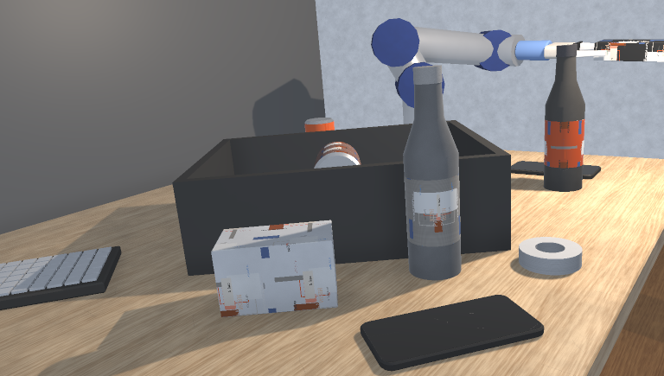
**Question:** What's the length of the vector from the box at pixel (275, 269) to the phone at pixel (448, 331)?
**Answer:** Approximately 7.1 in

**Question:** What's the camera's distance to the phone at pixel (448, 331)?
**Answer:** Approximately 18.5 in

**Question:** Work out how far point (205, 262) is from point (237, 264).
**Answer:** Approximately 5.5 in

